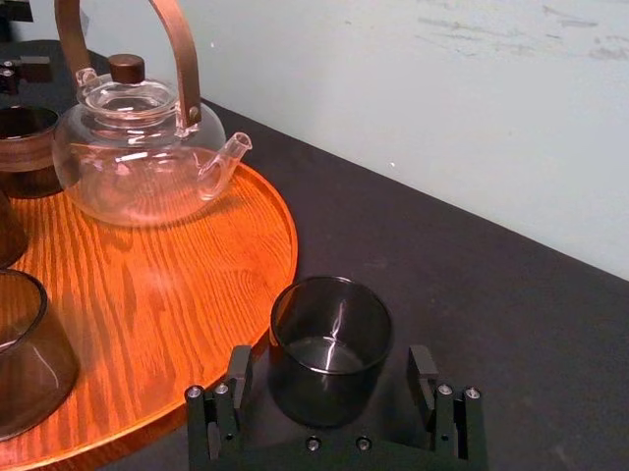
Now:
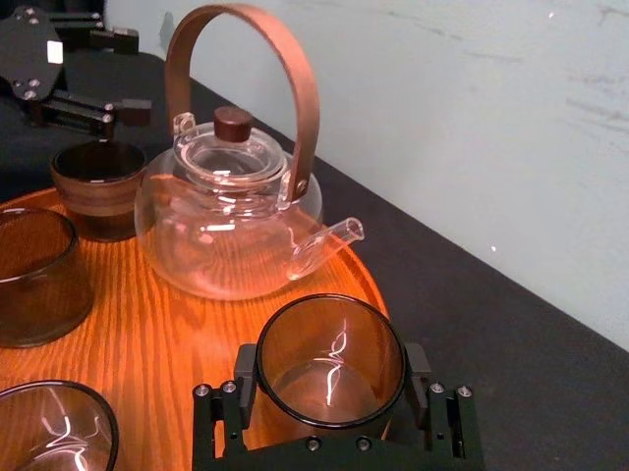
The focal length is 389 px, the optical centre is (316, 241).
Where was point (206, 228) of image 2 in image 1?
[121, 158]
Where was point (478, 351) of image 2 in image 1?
[375, 240]
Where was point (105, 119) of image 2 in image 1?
[6, 73]
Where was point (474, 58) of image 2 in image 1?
out of view
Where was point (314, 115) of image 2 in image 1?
[189, 45]
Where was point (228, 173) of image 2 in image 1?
[131, 109]
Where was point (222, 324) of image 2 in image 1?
[149, 245]
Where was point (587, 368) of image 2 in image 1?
[466, 240]
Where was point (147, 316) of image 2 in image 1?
[81, 247]
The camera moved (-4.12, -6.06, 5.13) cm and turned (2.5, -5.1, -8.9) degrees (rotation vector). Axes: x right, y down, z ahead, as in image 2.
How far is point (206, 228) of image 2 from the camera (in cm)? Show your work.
Match in image 1: (121, 158)
Lens distortion: small
With the camera's turn undone = (121, 158) rotated by (-2.5, 5.1, 8.9) degrees = (177, 153)
Shift in y = 153 - 228 = -75 px
Pixels from centre = 153 - 241 = -88 px
Depth = (focal length * move down - pixels from centre * move ahead) / shift = (389 * (-6.06) - (-88) * 5.13) / (-75) = (-2357.34 - (-451.44)) / (-75) = -1905.9 / (-75) = 25.4 cm
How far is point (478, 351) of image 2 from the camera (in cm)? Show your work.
Match in image 1: (375, 240)
Lens distortion: small
With the camera's turn undone = (375, 240) rotated by (-2.5, 5.1, 8.9) degrees = (409, 269)
Shift in y = 269 - 351 = -82 px
Pixels from centre = 269 - 241 = 28 px
Depth = (focal length * move down - pixels from centre * move ahead) / shift = (389 * (-6.06) - 28 * 5.13) / (-82) = (-2357.34 - 143.64) / (-82) = -2500.98 / (-82) = 30.5 cm
